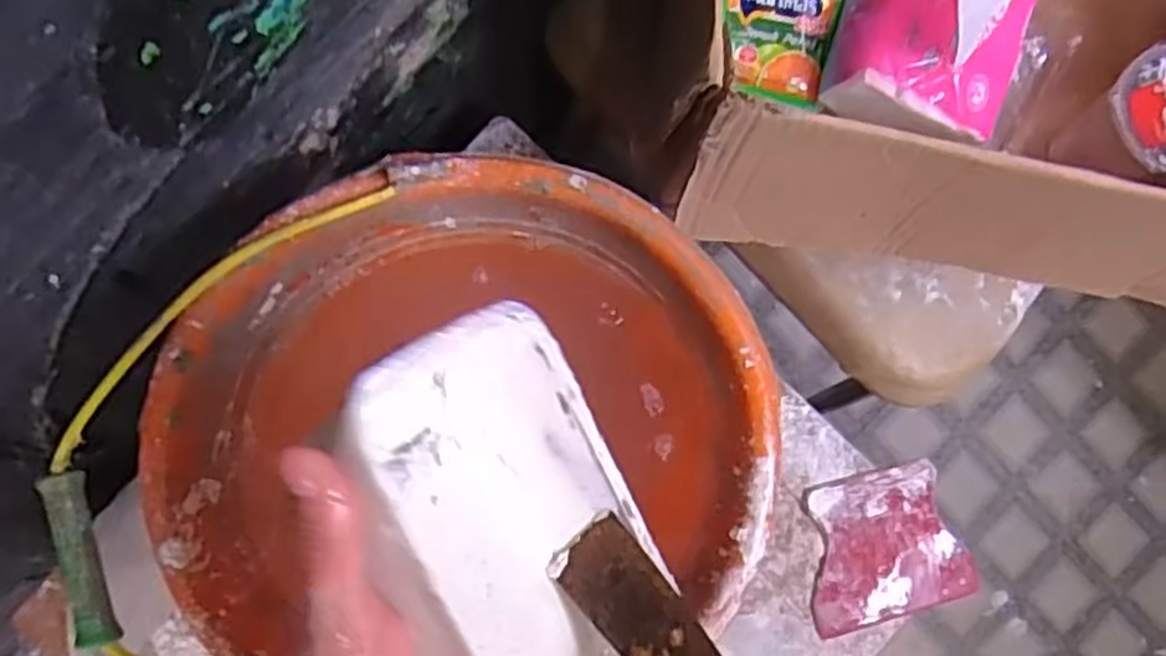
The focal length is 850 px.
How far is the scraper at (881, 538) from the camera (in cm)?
61.2
